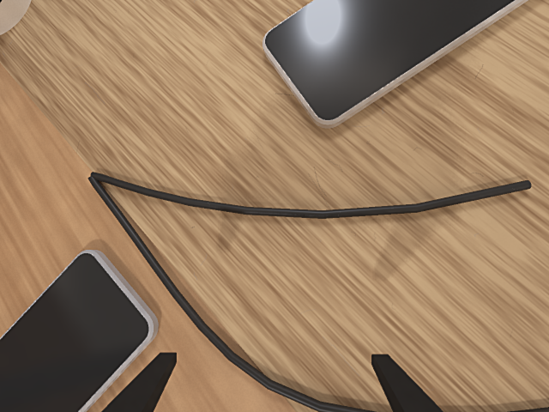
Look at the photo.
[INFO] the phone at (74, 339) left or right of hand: left
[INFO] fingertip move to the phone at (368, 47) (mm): right: 54; up: 145; forward: 67
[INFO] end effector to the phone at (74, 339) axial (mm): 45
